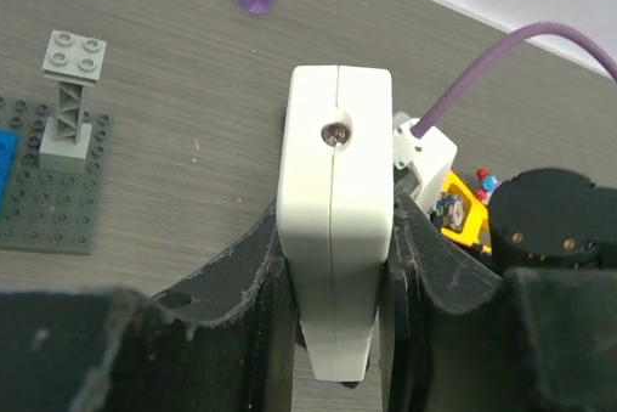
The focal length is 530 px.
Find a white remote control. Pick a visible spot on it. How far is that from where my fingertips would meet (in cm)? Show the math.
Where the fingertips would meet: pixel (344, 202), depth ≈ 14.9 cm
White remote control: pixel (337, 197), depth ≈ 8.8 cm
Forward = object depth - fingertip depth = 8.8 - 14.9 = -6.1 cm
Right of the fingertips ≈ 0.0 cm
Down from the fingertips ≈ -0.8 cm
Distance = sqrt(forward^2 + right^2 + down^2) = sqrt((-6.1)^2 + 0.0^2 + (-0.8)^2) = 6.2 cm
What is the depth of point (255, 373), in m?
0.07
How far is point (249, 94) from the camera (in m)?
0.56
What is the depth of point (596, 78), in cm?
93.7
